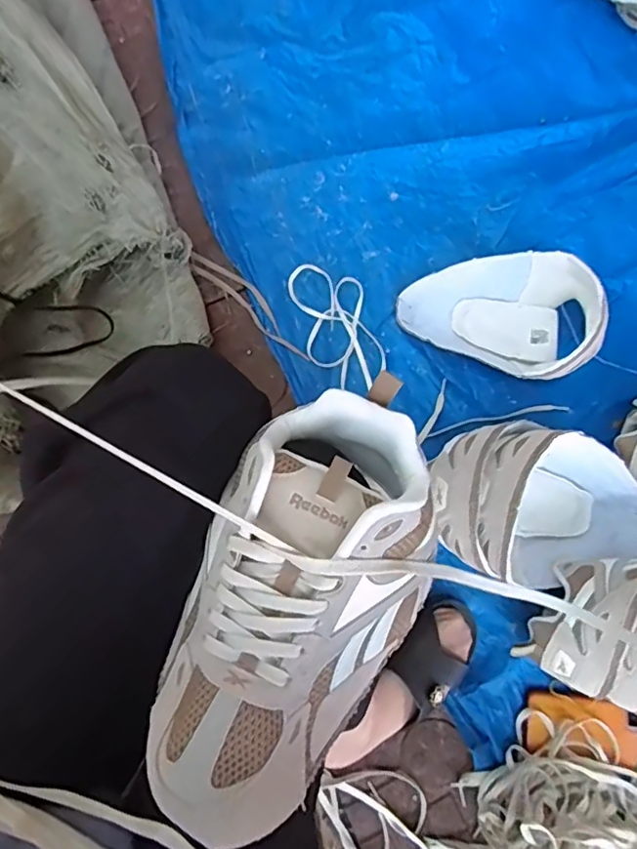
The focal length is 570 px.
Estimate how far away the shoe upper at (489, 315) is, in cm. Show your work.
Opposite edges: (395, 315), (608, 315)
Physical size ≈ 26.8 cm
Size in pixels = 608 - 395 = 213 px
Depth = focal length × physical size / size in pixels = 570 × 26.8 / 213 = 71.7 cm
